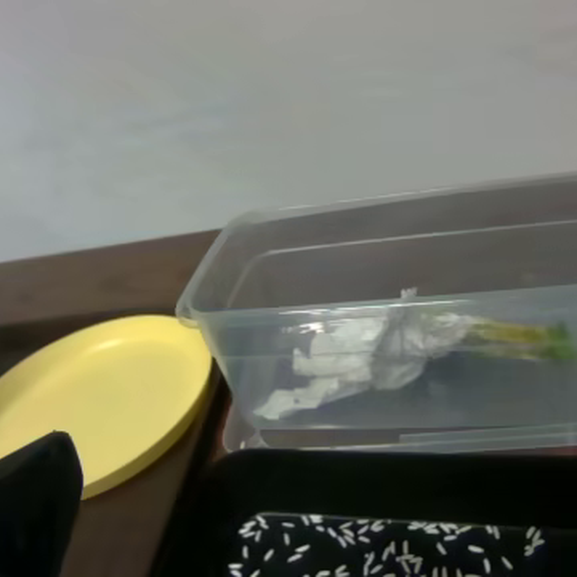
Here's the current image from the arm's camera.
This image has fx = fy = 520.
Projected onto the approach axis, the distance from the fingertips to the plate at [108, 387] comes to 26 cm.
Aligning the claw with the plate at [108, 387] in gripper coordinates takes 17 cm left and 17 cm down.
